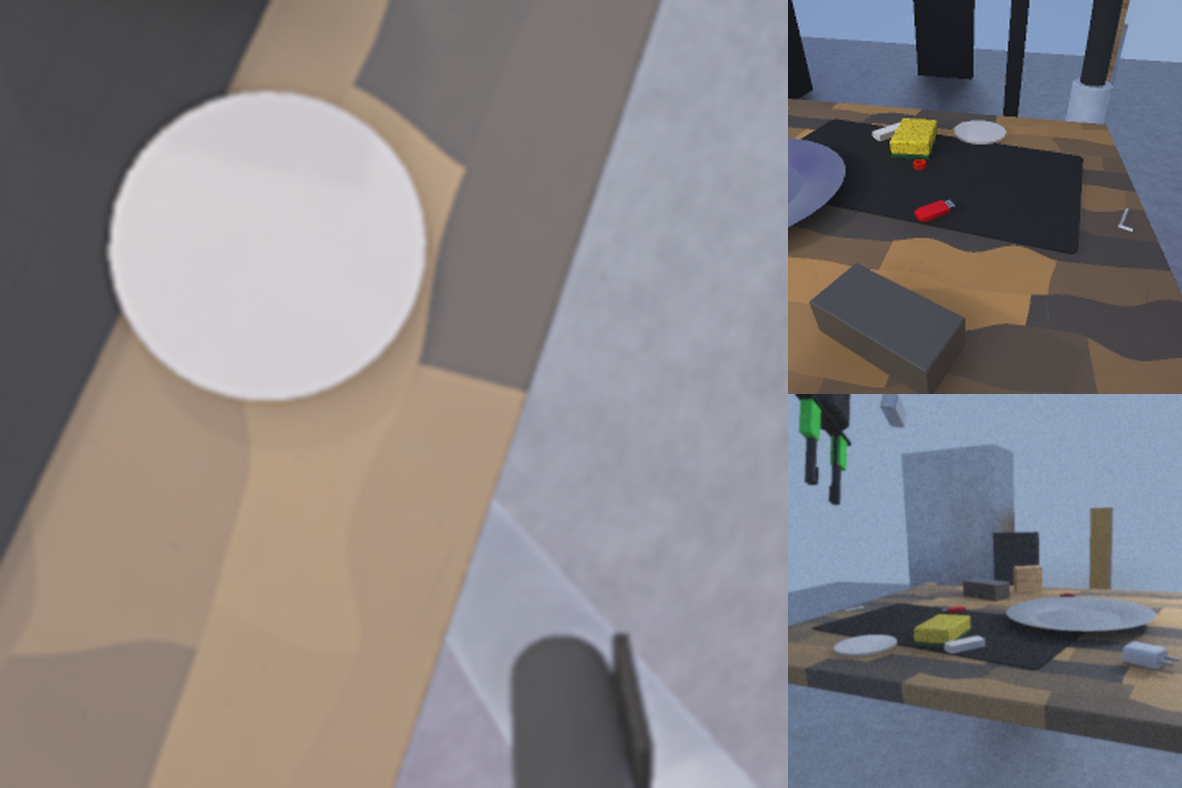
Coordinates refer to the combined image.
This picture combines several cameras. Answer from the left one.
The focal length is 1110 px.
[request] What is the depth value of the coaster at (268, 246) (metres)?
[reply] Around 0.325 m.
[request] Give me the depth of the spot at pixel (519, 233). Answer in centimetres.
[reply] Around 35.0 cm.
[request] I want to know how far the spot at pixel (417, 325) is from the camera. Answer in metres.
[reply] Around 0.350 m.
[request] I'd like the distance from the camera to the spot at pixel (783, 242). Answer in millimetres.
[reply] Around 1255 mm.
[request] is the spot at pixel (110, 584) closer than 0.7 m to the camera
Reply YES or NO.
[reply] YES.
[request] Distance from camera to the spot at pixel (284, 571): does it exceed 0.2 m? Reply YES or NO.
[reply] YES.
